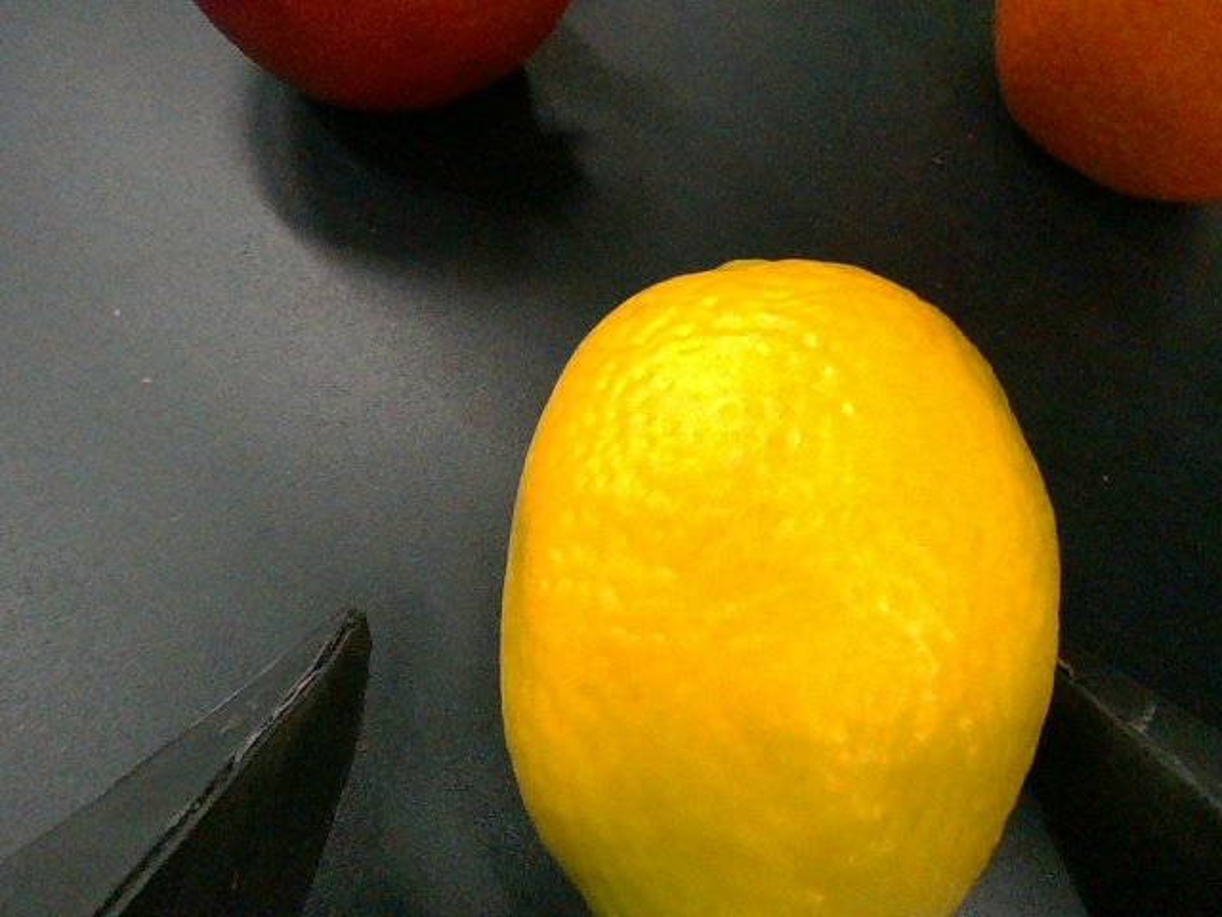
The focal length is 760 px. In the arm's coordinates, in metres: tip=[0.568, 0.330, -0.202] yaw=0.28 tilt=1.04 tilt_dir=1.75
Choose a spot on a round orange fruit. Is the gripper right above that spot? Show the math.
Round orange fruit: at (1127, 86)
Where the gripper would land: (670, 637)
Offset right in the image ≈ 0.086 m
Offset up in the image ≈ 0.104 m
Image right, in the arm's axes = (cos(yaw), sin(yaw)) = (cos(0.28), sin(0.28)) = (0.961, 0.276)
Image up, in the arm's axes = (-sin(yaw), cos(yaw)) = (-0.276, 0.961)
Move = offset right × image right + offset up × image up = 0.086 × (0.961, 0.276) + 0.104 × (-0.276, 0.961) = (0.054, 0.124) m
Target = tip + move = (0.568, 0.330) + (0.054, 0.124) = (0.622, 0.454) m
Length of the move = √(0.054² + 0.124²) = 0.135 m
Lined up (within 0.02 m)? 0.135 ≥ 0.02, so no
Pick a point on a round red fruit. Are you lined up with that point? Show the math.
Round red fruit: at (384, 39)
Where the gripper would land: (670, 637)
Offset right in the image ≈ -0.050 m
Offset up in the image ≈ 0.091 m
Image right, in the arm's axes = (cos(yaw), sin(yaw)) = (cos(0.28), sin(0.28)) = (0.961, 0.276)
Image up, in the arm's axes = (-sin(yaw), cos(yaw)) = (-0.276, 0.961)
Move = offset right × image right + offset up × image up = -0.050 × (0.961, 0.276) + 0.091 × (-0.276, 0.961) = (-0.073, 0.074) m
Target = tip + move = (0.568, 0.330) + (-0.073, 0.074) = (0.495, 0.404) m
Length of the move = √((-0.073)² + 0.074²) = 0.104 m
Lined up (within 0.02 m)? 0.104 ≥ 0.02, so no
